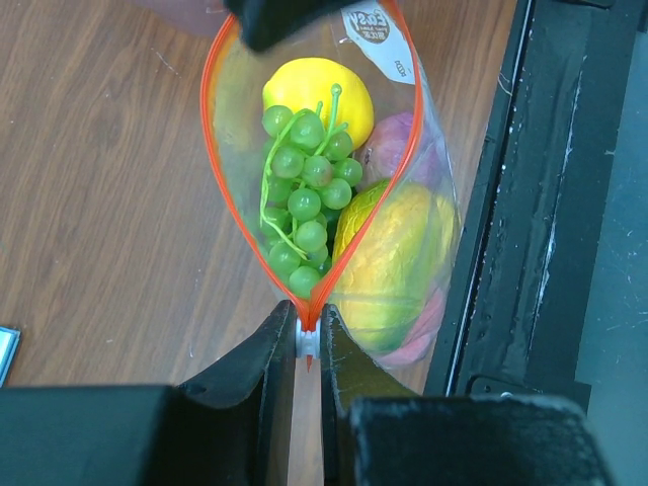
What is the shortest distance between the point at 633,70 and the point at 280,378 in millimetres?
513

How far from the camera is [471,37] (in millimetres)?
417

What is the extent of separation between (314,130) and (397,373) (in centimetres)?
25.2

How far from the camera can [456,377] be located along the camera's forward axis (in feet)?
1.231

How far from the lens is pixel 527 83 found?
1.355ft

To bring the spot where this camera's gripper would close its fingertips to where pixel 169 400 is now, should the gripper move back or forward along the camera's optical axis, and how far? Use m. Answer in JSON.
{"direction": "back", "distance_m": 0.111}

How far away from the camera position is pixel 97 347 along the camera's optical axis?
363mm

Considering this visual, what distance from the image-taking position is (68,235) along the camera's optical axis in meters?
0.374

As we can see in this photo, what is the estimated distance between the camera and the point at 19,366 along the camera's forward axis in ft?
1.174

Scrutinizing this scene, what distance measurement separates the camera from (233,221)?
38.3 centimetres

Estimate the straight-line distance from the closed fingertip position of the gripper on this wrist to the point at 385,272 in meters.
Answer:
0.071

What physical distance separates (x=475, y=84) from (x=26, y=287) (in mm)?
487

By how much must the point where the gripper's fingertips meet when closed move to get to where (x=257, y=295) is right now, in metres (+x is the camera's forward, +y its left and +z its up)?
(0.227, 0.061, -0.022)

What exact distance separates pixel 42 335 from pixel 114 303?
7.2cm

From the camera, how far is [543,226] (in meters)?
0.391

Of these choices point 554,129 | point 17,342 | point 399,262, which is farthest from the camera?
point 554,129

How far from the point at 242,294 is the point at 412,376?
0.179m

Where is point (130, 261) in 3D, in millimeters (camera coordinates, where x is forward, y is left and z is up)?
(374, 191, -15)

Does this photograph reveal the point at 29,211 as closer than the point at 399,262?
No

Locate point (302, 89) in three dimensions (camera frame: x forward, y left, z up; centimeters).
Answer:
(22.6, 1.6, 9.0)

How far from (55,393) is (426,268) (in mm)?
201

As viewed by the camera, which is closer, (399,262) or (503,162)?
(399,262)

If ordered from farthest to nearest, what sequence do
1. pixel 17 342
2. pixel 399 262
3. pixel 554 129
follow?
1. pixel 554 129
2. pixel 17 342
3. pixel 399 262

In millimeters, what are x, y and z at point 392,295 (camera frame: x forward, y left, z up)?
(210, -33, -26)

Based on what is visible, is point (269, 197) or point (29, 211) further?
point (29, 211)

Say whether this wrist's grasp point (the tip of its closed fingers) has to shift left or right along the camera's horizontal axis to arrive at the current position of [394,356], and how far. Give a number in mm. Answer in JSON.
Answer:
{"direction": "right", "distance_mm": 45}

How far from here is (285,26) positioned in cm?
14.3
